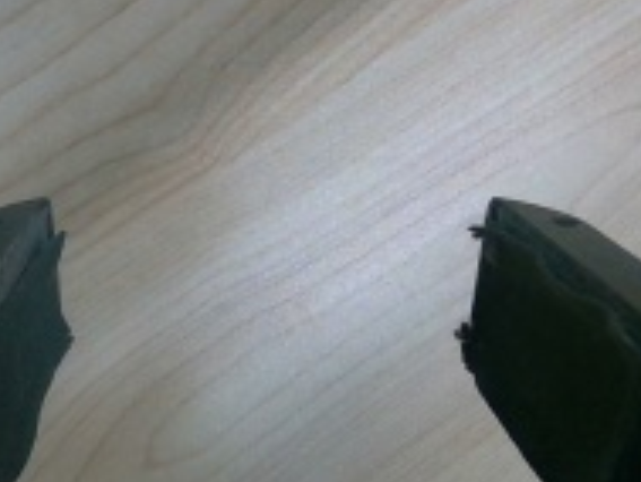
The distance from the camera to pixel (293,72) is 0.161m.
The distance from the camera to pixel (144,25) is 0.150m.
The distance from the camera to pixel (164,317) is 0.155m.
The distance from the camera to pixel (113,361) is 0.152m.
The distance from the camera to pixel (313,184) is 0.165m.
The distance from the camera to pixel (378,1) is 0.167m.
